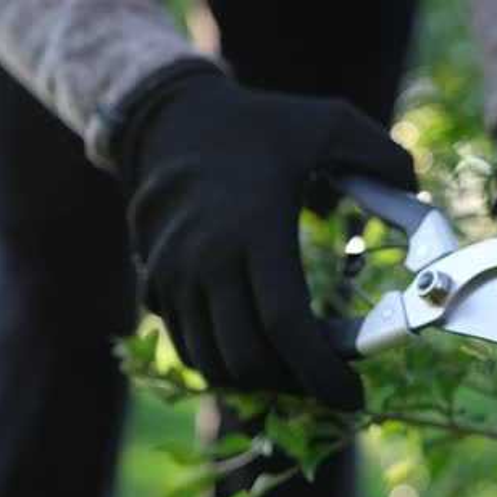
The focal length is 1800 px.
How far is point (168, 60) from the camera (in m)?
0.974
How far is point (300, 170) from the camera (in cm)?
90.0
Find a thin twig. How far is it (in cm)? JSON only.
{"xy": [459, 428], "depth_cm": 92.1}
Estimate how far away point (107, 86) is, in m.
0.993
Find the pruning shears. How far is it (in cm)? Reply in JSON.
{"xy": [442, 279], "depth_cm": 82.6}
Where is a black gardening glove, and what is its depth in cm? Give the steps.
Position in the image: (242, 223)
Endpoints: (217, 71), (265, 388)
Apparent size = √((265 - 217)² + (388 - 71)²) = 321 px
Physical size ≈ 16.0 cm
Distance from the camera = focal length × physical size / apparent size = 1800 × 16.0 / 321 = 89.7 cm
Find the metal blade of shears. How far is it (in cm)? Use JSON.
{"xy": [492, 313], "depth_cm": 79.2}
